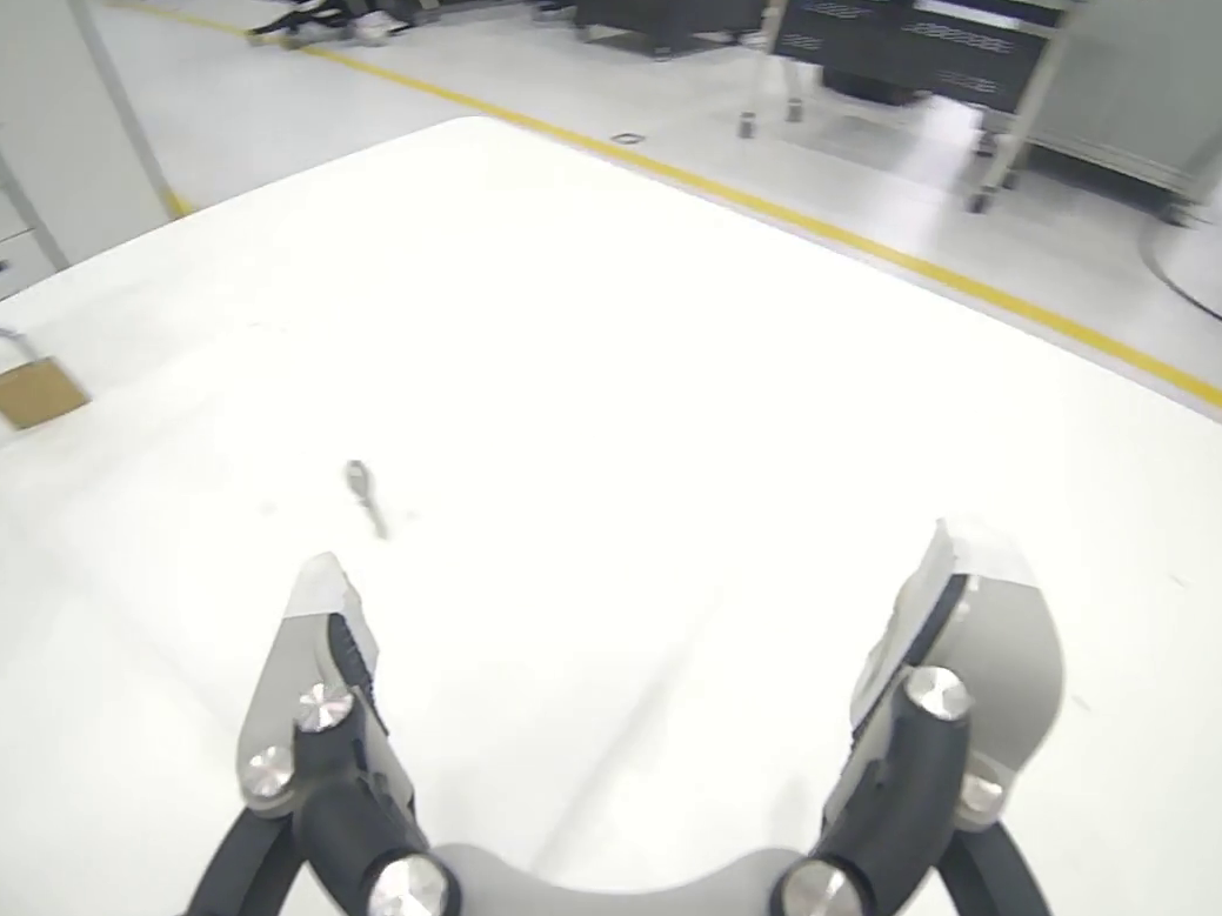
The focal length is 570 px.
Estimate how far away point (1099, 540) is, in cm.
27.0
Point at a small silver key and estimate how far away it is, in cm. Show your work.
Pixel: (365, 494)
Edge pixels: (354, 461), (374, 531)
Apparent size = sqrt((374 - 354)^2 + (531 - 461)^2) = 73 px
Actual size: about 3.6 cm
Distance = focal length * actual size / apparent size = 570 * 3.6 / 73 = 28.1 cm
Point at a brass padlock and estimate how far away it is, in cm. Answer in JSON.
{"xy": [25, 382], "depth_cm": 30.5}
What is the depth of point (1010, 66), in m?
1.77
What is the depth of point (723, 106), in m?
2.68
